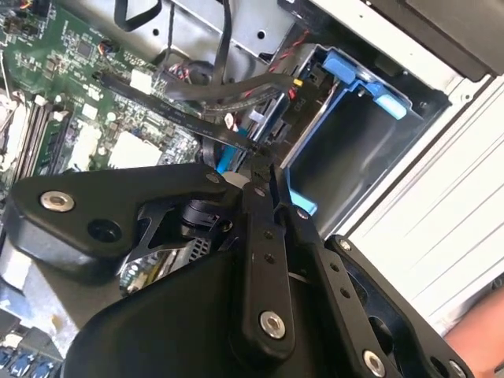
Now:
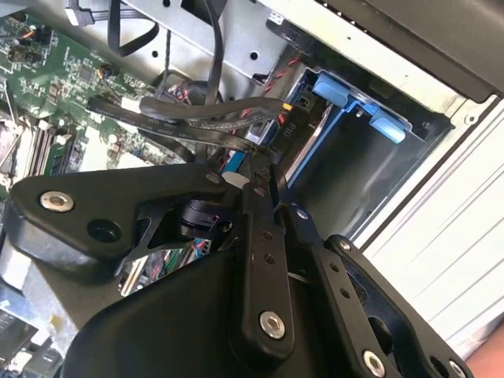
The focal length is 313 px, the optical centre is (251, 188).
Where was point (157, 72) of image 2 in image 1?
[158, 51]
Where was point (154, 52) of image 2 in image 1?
[155, 30]
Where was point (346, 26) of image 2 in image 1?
[359, 4]
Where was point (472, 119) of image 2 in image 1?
[467, 97]
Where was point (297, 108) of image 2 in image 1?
[307, 83]
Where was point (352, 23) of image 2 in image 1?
[365, 2]
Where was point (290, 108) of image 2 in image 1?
[300, 83]
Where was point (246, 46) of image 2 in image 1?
[253, 25]
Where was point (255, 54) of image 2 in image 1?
[262, 33]
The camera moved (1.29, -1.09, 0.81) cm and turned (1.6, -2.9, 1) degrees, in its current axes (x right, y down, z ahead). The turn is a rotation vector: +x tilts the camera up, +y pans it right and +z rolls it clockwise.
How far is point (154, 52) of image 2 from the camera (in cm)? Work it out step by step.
Same point in image 1: (155, 30)
Lens distortion: small
Without the rotation = (155, 30) rotated by (-1.6, 2.9, -1) degrees = (171, 44)
Disparity in x = 171 - 154 = 17 px
Pixels from centre = 171 - 251 = -80 px
Depth = (focal length × move right - pixels from centre × move ahead) / disparity = (313 × 1.29 - (-80) × 0.81) / 17 = (403.77 - (-64.8)) / 17 = 468.57 / 17 = 27.6 cm
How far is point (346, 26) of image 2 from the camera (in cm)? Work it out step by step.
Same point in image 1: (359, 4)
Lens distortion: small
Without the rotation = (359, 4) rotated by (-1.6, 2.9, -1) degrees = (372, 10)
Disparity in x = 372 - 346 = 26 px
Pixels from centre = 372 - 251 = 121 px
Depth = (focal length × move right - pixels from centre × move ahead) / disparity = (313 × 1.29 - 121 × 0.81) / 26 = (403.77 - 98.01) / 26 = 305.76 / 26 = 11.8 cm
